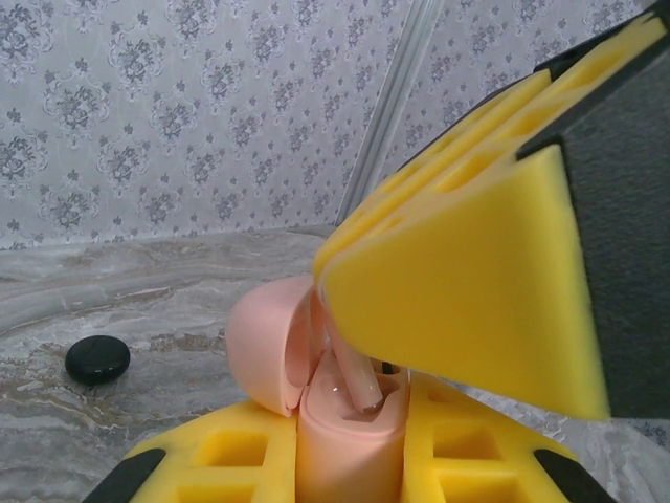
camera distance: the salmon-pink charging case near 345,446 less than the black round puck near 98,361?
Yes

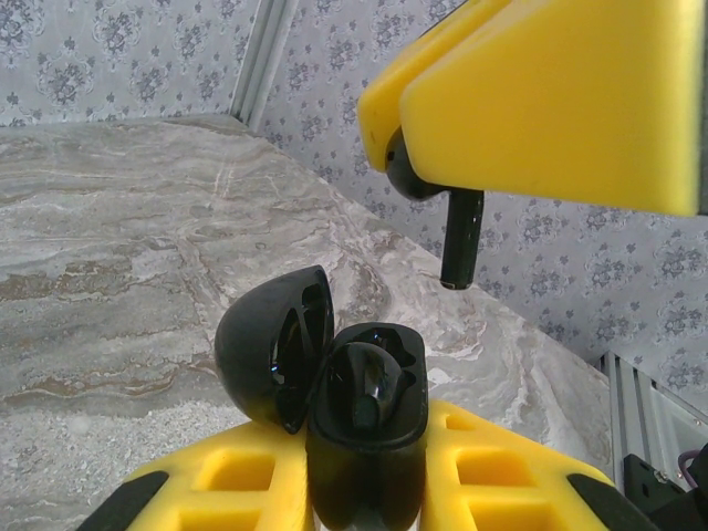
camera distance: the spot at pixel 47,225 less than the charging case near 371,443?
No

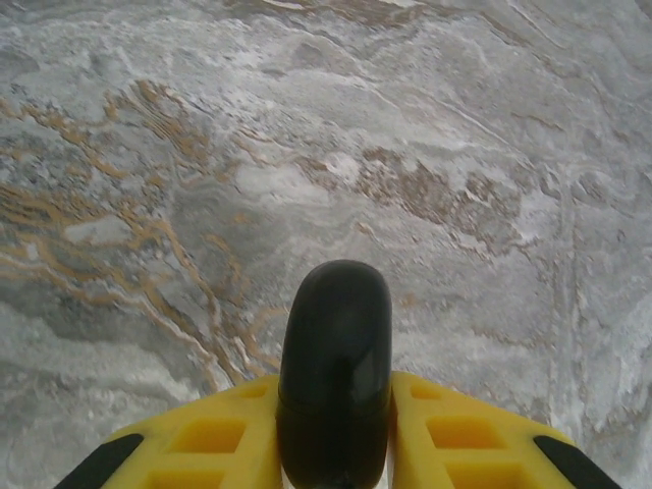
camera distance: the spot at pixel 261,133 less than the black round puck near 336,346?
No

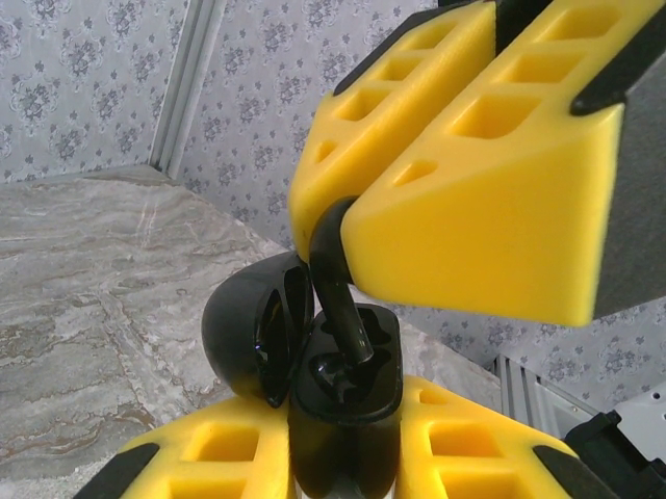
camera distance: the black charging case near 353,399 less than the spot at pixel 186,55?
Yes

